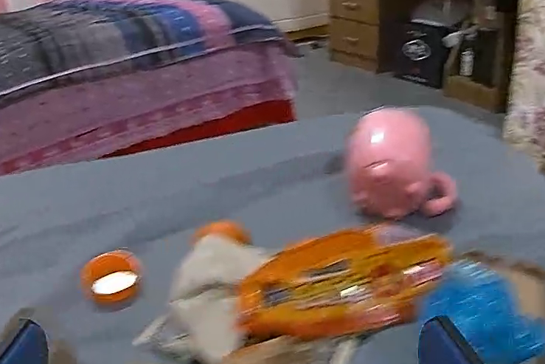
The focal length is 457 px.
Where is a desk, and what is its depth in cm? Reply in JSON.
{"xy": [385, 6], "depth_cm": 217.5}
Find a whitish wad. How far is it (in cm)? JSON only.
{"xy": [208, 287], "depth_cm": 27.9}
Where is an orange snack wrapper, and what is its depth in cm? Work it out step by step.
Pixel: (341, 291)
Edge pixels: (339, 230), (350, 336)
Span in pixels = √((350 − 339)² + (336 − 230)²) = 107 px
Actual span ≈ 6.6 cm
Distance = focal length × actual span ÷ span in pixels = 457 × 6.6 ÷ 107 = 28.2 cm
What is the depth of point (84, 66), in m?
1.08
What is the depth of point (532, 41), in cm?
95.8
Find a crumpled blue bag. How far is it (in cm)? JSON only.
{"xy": [489, 317], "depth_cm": 20.2}
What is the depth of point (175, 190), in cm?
41.9
